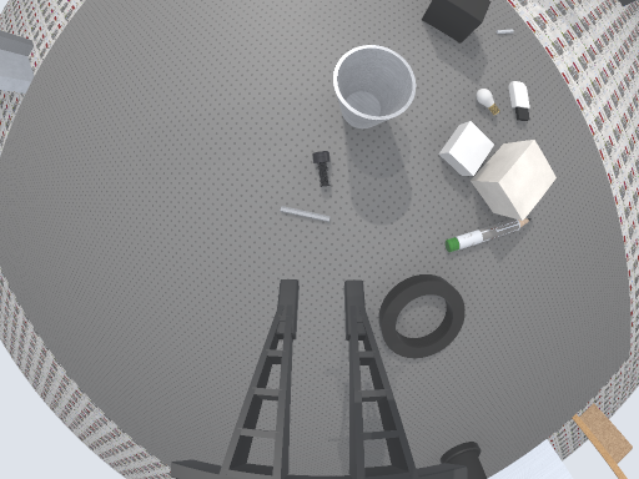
Operator: Give an estimate of the distance between the cup seen at (373,85) and the bolt seen at (321,166).
Robot: I'd say 105 millimeters.
Operator: Is the bolt seen at (321,166) nearer than 160 millimeters to the camera or not?
Robot: No
Operator: Ranking the surface at (372,169) and the cup seen at (373,85) by distance from the camera, which comes out farther?
Robot: I'd go with the surface at (372,169).
Operator: Give the 3D distance separating the marker seen at (484,235) and the block seen at (467,149).
Robot: Looks like 106 millimeters.
Operator: is the marker seen at (484,235) behind the surface at (50,258) depth-wise
Robot: No
Operator: Depth reading at the block seen at (467,149)?
Robot: About 259 millimeters from the camera.
